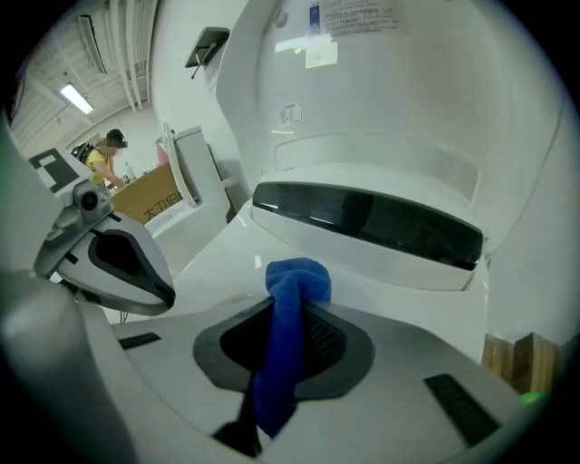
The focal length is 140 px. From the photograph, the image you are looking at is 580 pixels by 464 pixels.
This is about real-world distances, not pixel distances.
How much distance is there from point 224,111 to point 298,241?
253 mm

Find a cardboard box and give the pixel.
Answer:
[153, 194]

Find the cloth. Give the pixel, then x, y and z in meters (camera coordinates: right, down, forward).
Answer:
(287, 336), at (-0.001, 0.067, 0.073)

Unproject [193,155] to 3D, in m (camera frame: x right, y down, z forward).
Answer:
(-0.408, -0.317, 0.469)

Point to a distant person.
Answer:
(106, 156)

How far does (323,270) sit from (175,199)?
3.383 feet

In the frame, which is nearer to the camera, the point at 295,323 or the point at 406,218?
the point at 295,323

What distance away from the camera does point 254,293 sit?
167mm

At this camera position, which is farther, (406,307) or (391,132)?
(391,132)

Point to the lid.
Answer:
(409,82)

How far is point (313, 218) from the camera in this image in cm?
15.1

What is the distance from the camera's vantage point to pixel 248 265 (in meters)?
0.186

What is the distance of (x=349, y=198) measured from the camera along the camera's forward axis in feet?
0.435

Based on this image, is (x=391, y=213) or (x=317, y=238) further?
(x=317, y=238)

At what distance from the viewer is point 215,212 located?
2.118ft

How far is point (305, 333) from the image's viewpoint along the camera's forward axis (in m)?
0.080

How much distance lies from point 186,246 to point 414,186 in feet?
2.711

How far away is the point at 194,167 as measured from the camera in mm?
492

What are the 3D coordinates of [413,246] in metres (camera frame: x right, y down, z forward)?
(0.110, 0.014, 0.096)

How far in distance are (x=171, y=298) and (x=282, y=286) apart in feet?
0.309

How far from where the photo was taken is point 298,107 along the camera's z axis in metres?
0.172
